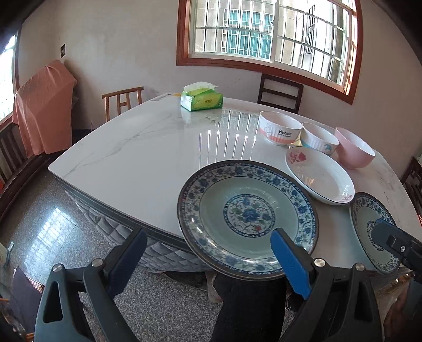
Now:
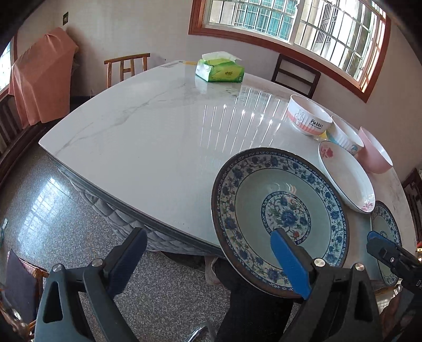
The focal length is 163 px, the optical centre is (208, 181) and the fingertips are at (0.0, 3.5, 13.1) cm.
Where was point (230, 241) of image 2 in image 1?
[191, 231]
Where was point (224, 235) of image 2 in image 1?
[186, 226]
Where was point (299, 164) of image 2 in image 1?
[263, 169]
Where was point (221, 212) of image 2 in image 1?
[185, 211]
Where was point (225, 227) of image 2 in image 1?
[188, 221]
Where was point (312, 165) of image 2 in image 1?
[277, 169]
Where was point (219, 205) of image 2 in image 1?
[184, 206]
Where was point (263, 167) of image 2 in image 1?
[228, 176]
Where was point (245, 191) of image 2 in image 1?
[210, 196]
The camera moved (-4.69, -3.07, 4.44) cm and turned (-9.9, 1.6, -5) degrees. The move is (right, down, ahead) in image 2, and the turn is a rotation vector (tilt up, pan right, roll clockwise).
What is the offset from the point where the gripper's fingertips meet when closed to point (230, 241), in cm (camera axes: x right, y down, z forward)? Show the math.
Same point in image 1: (191, 231)
Lens distortion: small
With the camera's turn undone = (191, 231) rotated by (9.9, -1.6, 5) degrees = (184, 200)
Disparity in x = 184 - 230 = -46 px
Pixels from centre = 184 - 208 = -24 px
Depth = (focal length · move right - pixels from centre · move ahead) / disparity = (163 · (-4.69) - (-24) · 4.44) / (-46) = (-764.47 - (-106.56)) / (-46) = -657.91 / (-46) = 14.3 cm
Right of the camera ≈ 2.1 cm
Down from the camera ≈ 5.6 cm
From the fingertips = (right, down, depth) - fingertips = (2.1, 5.6, 14.3) - (0.0, 3.5, 13.1) = (2.1, 2.1, 1.2) cm
Between the fingers? no
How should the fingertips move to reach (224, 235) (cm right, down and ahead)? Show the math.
Same point in image 1: (186, 226)
Lens distortion: small
With the camera's turn undone = (186, 226) rotated by (9.9, -1.6, 5) degrees = (180, 195)
Disparity in x = 180 - 224 = -44 px
Pixels from centre = 180 - 208 = -28 px
Depth = (focal length · move right - pixels from centre · move ahead) / disparity = (163 · (-4.69) - (-28) · 4.44) / (-44) = (-764.47 - (-124.32)) / (-44) = -640.15 / (-44) = 14.5 cm
Right of the camera ≈ 1.5 cm
Down from the camera ≈ 5.0 cm
From the fingertips = (right, down, depth) - fingertips = (1.5, 5.0, 14.5) - (0.0, 3.5, 13.1) = (1.5, 1.5, 1.4) cm
Between the fingers? no
